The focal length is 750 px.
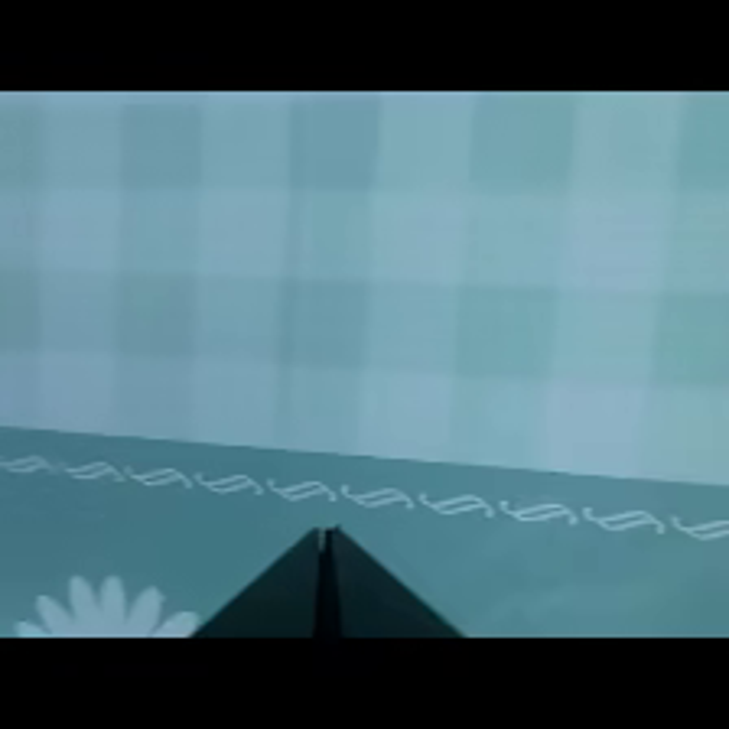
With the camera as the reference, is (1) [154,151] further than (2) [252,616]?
Yes

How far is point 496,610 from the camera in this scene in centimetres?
34.9

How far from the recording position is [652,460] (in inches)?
12.78

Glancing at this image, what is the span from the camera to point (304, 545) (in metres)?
0.181

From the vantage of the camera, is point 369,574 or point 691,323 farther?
point 691,323

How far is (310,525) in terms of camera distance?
0.363 metres

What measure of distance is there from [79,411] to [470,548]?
204mm

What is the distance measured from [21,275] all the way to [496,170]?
23.3 centimetres

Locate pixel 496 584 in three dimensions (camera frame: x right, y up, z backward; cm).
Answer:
(8.4, -8.3, -34.7)

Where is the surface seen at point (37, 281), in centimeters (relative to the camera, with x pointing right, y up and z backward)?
(-13.9, 6.1, -37.1)

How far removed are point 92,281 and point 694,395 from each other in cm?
28.0

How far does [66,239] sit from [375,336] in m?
0.160

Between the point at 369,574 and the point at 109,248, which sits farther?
the point at 109,248

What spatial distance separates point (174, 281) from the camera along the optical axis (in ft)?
1.172

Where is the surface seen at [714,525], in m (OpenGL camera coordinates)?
(0.173, -0.052, -0.325)

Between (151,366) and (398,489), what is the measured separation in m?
0.134

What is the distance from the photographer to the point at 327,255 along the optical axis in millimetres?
340

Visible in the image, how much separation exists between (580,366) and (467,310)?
5.5cm

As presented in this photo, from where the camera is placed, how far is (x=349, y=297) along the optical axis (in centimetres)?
34.1

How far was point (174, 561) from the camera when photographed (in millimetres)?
378

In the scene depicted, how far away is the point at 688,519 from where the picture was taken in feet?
1.074
